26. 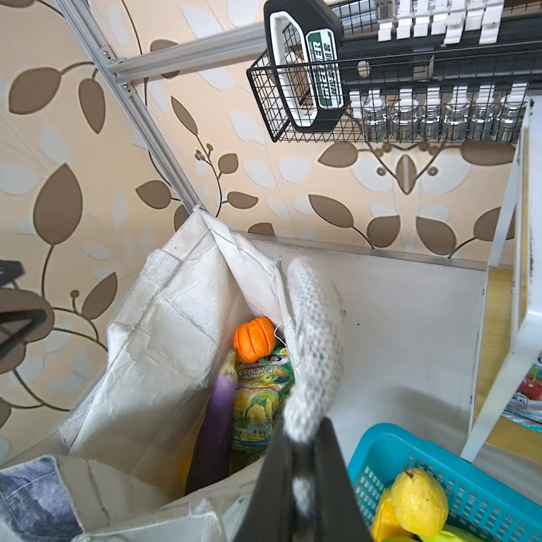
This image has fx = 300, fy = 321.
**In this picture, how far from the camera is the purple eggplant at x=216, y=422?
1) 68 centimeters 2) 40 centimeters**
2

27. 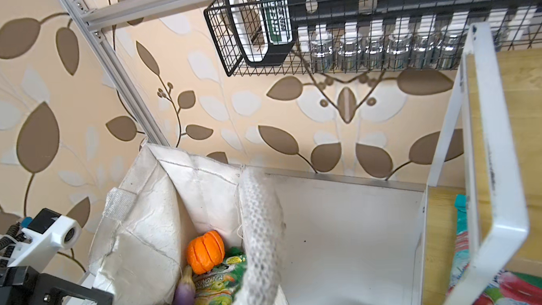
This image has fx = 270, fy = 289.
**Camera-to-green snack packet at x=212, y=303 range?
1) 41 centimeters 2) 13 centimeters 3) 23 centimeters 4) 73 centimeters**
1

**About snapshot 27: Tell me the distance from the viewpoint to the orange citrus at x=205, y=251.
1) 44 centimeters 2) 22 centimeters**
1

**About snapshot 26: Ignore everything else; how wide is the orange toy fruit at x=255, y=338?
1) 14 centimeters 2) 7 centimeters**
2

